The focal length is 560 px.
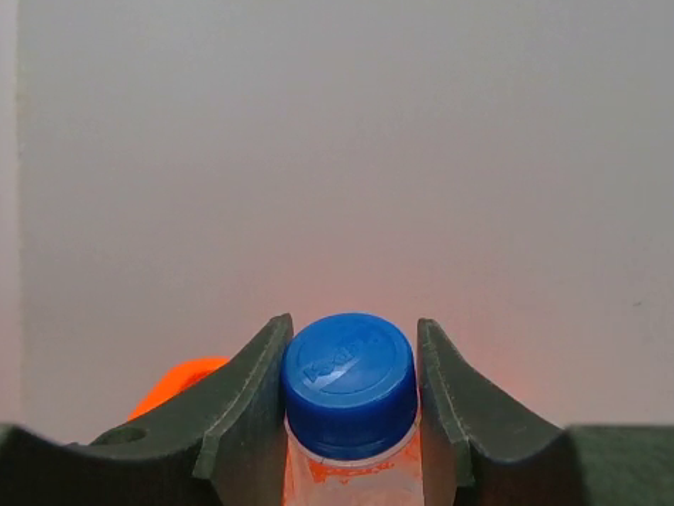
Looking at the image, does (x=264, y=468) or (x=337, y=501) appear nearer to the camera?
(x=264, y=468)

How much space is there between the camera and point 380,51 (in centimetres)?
43.8

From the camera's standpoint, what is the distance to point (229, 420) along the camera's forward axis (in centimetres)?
8.3

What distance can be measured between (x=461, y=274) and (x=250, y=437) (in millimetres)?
393

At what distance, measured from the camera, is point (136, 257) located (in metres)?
0.535

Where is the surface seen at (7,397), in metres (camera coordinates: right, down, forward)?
(-0.334, 0.148, 0.588)

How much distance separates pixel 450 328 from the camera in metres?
0.468

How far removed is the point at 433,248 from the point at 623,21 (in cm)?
22.0

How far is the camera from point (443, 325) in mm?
469

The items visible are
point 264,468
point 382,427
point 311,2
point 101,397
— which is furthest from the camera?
point 101,397

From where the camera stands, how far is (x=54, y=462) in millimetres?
41

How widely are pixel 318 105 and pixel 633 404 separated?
14.05 inches

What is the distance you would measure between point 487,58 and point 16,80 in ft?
1.364

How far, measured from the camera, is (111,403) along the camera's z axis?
1.906ft

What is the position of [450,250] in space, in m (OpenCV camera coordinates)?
(0.094, -0.002, 0.455)

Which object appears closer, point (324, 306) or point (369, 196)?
point (369, 196)

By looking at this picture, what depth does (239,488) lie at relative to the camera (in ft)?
0.251

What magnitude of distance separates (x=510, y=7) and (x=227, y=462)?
1.383 feet

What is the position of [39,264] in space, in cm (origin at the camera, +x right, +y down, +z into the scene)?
(-29.1, 1.1, 56.7)

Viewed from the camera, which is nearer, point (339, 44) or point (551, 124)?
point (551, 124)

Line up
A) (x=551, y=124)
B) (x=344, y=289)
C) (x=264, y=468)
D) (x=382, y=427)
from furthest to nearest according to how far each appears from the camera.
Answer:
(x=344, y=289)
(x=551, y=124)
(x=382, y=427)
(x=264, y=468)

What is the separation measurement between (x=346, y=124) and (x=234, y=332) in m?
0.217

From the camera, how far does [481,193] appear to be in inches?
17.30
